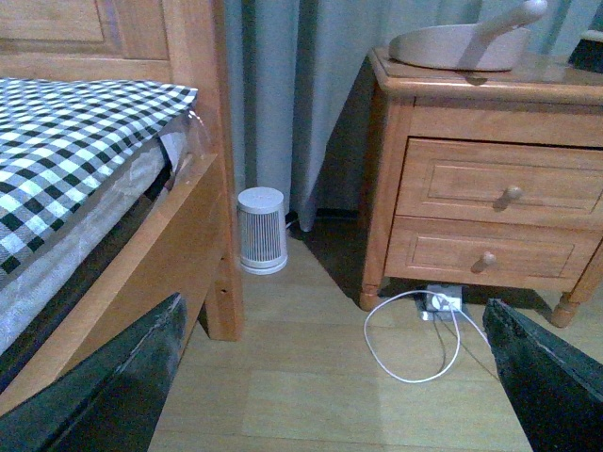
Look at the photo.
[request] Which way is the black-and-white checked cover at (66, 141), left or right of the gripper jaws? Answer in a sentence.
[reply] The lateral correction needed for the black-and-white checked cover at (66, 141) is to the left.
[request] How much farther forward along the gripper's pointing direction is the black-and-white checked cover at (66, 141) than the fingertips? A rough figure will do. Answer in a sentence.
[reply] In the pointing direction, the distance still to close between the jaws and the black-and-white checked cover at (66, 141) is 20 cm.
